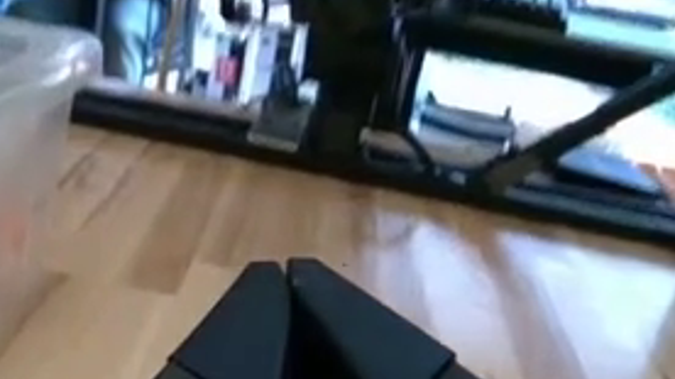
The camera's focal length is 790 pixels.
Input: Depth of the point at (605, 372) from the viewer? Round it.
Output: 0.53 m
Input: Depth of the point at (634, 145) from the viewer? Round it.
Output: 0.94 m
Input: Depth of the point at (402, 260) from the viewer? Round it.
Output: 0.63 m
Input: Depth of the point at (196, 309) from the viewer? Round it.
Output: 0.48 m
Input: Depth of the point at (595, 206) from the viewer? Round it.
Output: 0.80 m
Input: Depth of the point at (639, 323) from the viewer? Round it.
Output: 0.61 m
